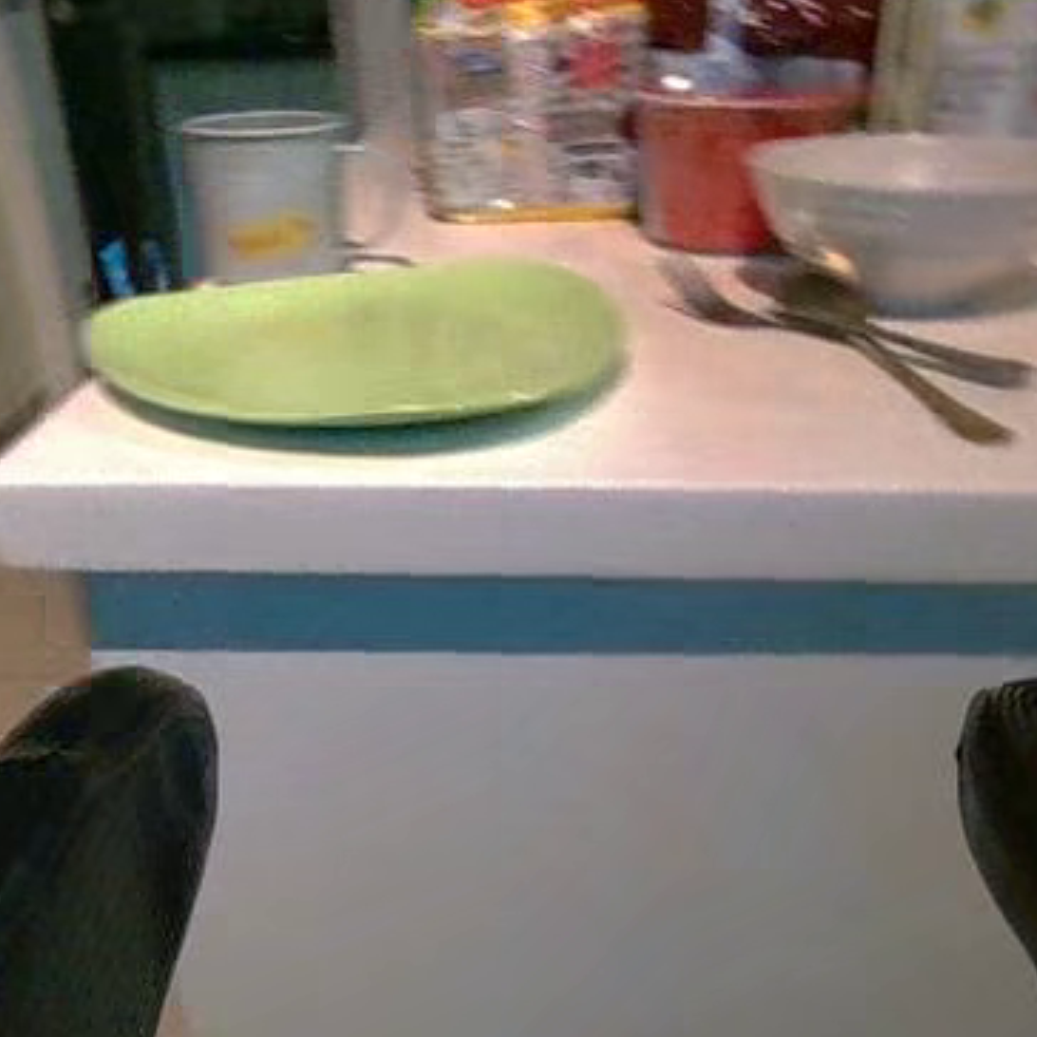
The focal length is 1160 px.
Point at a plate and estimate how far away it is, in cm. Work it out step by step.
Position in the image: (460, 340)
Edges: (104, 378), (622, 323)
Size in the image = √((622 - 104)² + (378 - 323)²) = 521 px
Real size ≈ 21.4 cm
Depth = focal length · real size / size in the image = 1160 · 21.4 / 521 = 47.6 cm
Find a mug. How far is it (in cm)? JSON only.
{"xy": [263, 169], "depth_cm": 57.7}
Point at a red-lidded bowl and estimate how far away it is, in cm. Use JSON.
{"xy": [702, 206], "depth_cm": 64.0}
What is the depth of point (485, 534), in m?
0.38
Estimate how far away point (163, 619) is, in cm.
43.1
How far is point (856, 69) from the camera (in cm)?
67.2
